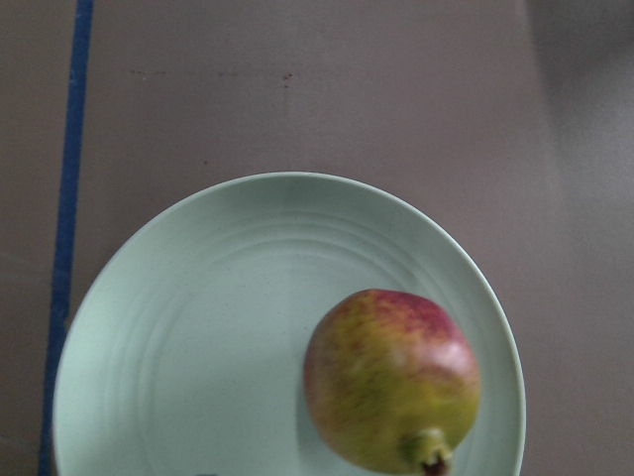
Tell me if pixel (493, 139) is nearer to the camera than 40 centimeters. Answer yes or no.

yes

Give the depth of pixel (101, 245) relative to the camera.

25.9 centimeters

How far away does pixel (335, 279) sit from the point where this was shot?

25.6 centimeters

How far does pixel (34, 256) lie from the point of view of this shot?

25.5 centimeters

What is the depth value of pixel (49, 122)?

27.1 centimeters

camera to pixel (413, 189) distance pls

28.0 centimeters

